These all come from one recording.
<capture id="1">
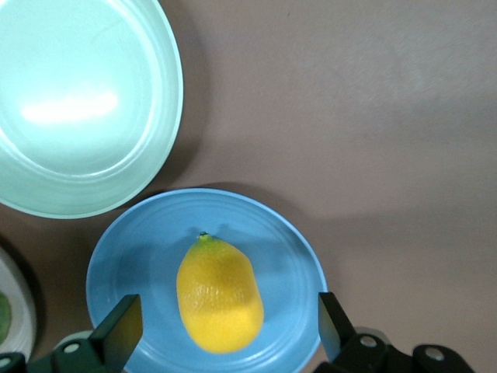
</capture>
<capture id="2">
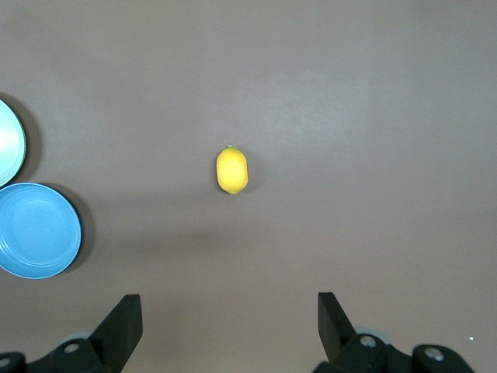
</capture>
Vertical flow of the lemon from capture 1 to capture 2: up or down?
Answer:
Up.
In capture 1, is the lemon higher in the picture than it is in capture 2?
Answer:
No.
